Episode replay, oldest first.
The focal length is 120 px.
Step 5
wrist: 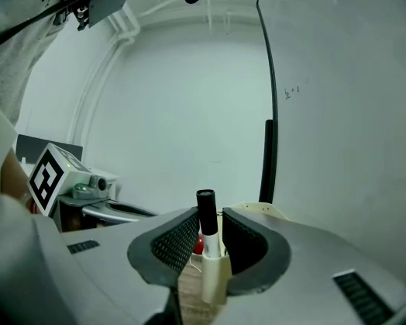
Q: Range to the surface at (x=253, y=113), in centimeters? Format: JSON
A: {"result_cm": 116.5}
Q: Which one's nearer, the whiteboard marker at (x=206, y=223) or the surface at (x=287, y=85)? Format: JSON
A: {"result": "whiteboard marker at (x=206, y=223)"}
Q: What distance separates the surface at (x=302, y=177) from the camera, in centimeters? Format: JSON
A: {"result_cm": 12.0}
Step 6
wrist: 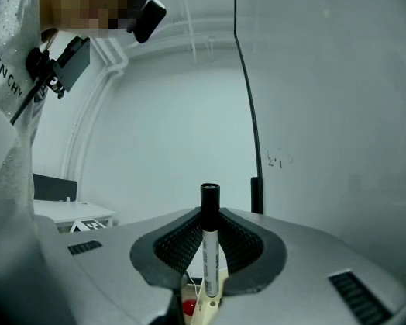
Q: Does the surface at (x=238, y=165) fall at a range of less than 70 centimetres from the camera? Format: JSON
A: {"result": false}
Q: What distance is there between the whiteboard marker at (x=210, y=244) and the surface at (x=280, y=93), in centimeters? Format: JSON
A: {"result_cm": 19.6}
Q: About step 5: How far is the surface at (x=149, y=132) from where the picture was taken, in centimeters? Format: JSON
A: {"result_cm": 133.0}
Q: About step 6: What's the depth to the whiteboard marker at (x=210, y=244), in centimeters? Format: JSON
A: {"result_cm": 11.0}
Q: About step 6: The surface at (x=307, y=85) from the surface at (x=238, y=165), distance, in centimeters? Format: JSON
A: {"result_cm": 118.3}
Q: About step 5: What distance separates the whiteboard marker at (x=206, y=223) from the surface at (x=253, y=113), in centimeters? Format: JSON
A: {"result_cm": 133.6}
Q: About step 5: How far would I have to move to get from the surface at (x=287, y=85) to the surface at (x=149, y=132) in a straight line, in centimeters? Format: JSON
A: {"result_cm": 144.9}
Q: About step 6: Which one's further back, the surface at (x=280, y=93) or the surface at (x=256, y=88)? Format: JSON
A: {"result": "surface at (x=256, y=88)"}
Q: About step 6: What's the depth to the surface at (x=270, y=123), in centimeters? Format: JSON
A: {"result_cm": 16.2}
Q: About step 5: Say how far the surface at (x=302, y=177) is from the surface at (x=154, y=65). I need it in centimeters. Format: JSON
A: {"result_cm": 208.8}
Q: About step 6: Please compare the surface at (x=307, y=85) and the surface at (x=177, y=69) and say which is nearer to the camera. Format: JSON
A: {"result": "surface at (x=307, y=85)"}
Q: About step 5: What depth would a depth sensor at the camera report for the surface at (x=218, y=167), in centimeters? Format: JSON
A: {"result_cm": 122.2}
